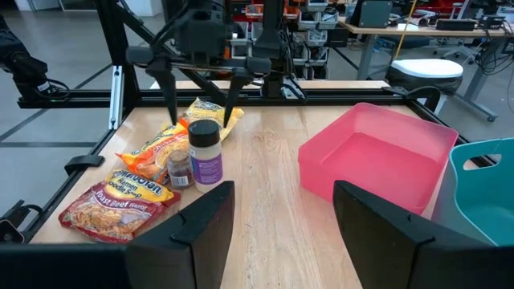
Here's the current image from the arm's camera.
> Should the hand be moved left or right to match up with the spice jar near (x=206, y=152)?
left
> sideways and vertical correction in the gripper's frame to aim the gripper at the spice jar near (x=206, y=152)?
left by 8.6 cm; down by 8.4 cm
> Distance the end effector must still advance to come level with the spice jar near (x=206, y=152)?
24.5 cm
